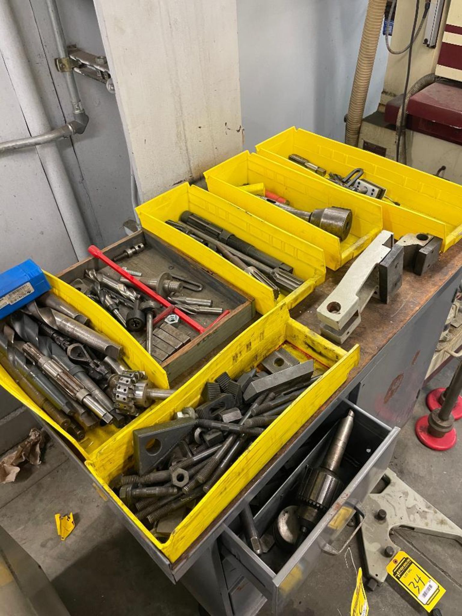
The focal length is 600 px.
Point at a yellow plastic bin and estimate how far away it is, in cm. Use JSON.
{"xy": [263, 445], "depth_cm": 81.3}
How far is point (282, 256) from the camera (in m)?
1.084
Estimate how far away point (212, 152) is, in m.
1.277
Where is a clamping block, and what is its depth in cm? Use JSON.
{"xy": [360, 289], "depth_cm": 95.9}
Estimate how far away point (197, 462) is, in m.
0.835
